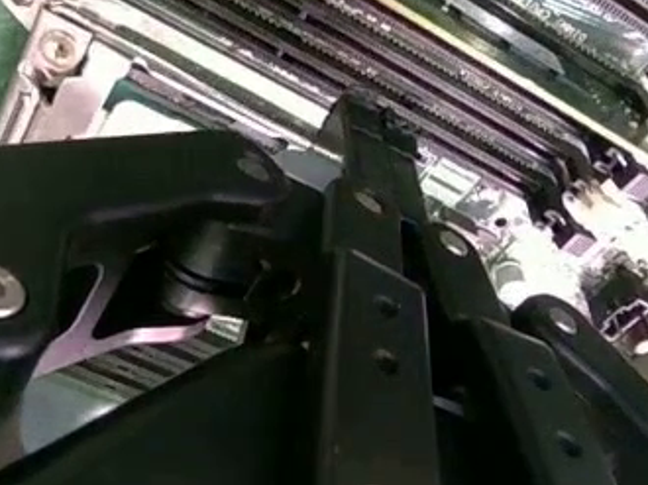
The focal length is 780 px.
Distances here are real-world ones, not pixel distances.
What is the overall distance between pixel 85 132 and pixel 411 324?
113 millimetres

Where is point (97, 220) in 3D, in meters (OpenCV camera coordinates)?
(-0.025, -0.002, 0.087)

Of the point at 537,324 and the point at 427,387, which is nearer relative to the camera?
the point at 427,387

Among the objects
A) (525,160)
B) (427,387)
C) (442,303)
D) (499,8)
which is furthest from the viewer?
(525,160)

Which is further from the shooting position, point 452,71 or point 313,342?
point 452,71

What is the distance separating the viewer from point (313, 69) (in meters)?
0.170

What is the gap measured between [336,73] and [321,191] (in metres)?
0.055

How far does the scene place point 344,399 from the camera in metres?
0.074

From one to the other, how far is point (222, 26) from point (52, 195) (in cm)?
8.6

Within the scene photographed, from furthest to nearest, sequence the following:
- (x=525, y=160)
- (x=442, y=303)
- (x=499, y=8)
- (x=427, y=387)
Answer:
(x=525, y=160), (x=499, y=8), (x=442, y=303), (x=427, y=387)

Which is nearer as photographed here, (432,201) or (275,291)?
(275,291)

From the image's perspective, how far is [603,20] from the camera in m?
0.164

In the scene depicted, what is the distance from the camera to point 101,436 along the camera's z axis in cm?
6.8

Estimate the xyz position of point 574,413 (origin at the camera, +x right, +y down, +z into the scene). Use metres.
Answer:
(0.028, 0.019, 0.089)

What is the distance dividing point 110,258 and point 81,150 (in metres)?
0.014

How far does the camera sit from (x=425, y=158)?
18.7 cm

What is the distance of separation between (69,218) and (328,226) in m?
0.036

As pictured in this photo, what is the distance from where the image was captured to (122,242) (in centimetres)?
9.3

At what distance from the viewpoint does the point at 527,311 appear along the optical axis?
0.394 feet

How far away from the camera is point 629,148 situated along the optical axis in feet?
0.478

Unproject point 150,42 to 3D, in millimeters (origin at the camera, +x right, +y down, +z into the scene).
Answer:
(-38, -44, 166)

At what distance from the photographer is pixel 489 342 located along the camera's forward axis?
0.316 ft

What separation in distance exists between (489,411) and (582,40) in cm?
10.7
